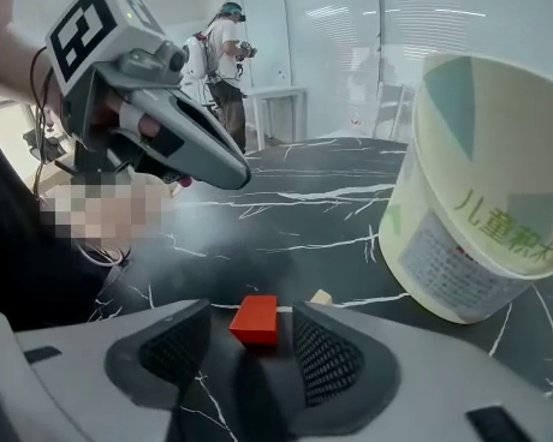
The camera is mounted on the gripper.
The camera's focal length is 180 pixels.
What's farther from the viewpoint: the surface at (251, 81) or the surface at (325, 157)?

Of the surface at (251, 81) and the surface at (325, 157), the more distant from the viewpoint is the surface at (251, 81).

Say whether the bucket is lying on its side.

No, the bucket is standing upright.

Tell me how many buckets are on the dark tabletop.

One bucket

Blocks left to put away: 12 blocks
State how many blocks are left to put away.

12 blocks

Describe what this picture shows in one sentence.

A gripper's two jaws are at a small red block on a dark, white-veined tabletop, with another gripper device at the upper left, a pale bucket on the right and a person standing in the background.

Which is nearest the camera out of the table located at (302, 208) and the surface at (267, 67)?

Of the table located at (302, 208) and the surface at (267, 67), nearest the camera position is the table located at (302, 208).

